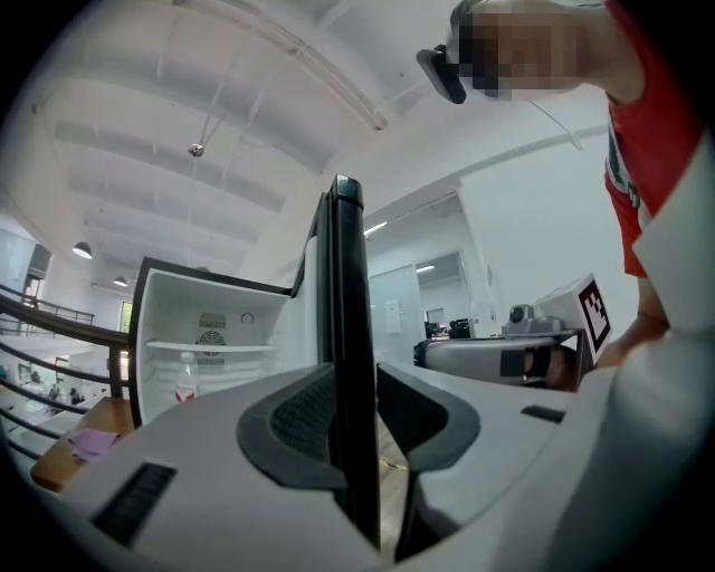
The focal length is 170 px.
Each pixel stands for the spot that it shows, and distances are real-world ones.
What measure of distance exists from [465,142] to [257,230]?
15.381 feet

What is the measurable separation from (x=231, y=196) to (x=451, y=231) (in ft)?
14.827

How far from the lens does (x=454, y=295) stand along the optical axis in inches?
196.49

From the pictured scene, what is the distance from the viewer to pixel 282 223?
3.199 m

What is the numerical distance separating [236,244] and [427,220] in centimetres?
519.7

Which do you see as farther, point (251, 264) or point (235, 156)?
point (251, 264)

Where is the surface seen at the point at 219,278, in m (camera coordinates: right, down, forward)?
(-0.331, -0.011, 0.341)

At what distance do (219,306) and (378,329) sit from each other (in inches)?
139.91

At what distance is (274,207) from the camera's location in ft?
11.007

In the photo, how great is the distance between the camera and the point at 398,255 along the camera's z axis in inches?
145.60

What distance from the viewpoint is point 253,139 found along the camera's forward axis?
65.98 inches

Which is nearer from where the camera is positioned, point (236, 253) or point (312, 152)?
point (312, 152)

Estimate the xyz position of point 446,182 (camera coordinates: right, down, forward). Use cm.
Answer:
(74.6, -84.6, 119.5)

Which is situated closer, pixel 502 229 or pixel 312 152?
pixel 502 229

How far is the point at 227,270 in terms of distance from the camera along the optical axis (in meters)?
5.645

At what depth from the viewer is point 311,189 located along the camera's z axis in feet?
8.584

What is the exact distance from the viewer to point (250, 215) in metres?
3.458
